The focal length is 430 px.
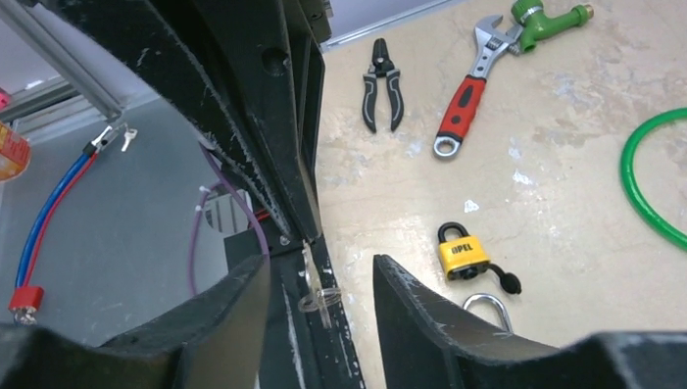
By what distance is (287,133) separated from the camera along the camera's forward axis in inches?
5.63

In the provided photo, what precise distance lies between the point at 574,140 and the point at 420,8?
0.34 metres

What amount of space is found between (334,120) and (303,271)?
9.12 inches

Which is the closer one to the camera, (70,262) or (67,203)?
(70,262)

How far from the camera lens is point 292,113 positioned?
0.14 m

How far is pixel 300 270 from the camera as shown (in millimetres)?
515

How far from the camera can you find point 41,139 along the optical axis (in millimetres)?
728

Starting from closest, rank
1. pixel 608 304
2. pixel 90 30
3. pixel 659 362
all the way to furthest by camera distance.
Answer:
pixel 659 362
pixel 90 30
pixel 608 304

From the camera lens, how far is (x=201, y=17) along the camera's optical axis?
0.11 metres

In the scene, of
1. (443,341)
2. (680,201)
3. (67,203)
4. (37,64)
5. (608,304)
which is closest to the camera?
(443,341)

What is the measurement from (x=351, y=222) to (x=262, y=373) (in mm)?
203

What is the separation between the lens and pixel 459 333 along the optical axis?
0.08 meters

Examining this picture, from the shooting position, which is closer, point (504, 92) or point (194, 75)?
point (194, 75)

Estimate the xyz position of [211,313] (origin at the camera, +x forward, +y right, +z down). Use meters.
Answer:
(0.087, -0.027, 0.025)

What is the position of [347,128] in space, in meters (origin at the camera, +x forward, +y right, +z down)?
(0.608, 0.005, -0.094)

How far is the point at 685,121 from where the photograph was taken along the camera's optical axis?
1.673 ft

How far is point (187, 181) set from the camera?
0.61m

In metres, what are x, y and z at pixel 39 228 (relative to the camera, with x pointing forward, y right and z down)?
(0.620, -0.462, 0.052)

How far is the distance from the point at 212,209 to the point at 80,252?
8.18 inches

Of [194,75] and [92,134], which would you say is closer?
[194,75]

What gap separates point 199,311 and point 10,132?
0.79m

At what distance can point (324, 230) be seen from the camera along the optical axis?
0.54 meters

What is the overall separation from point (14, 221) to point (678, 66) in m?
0.97
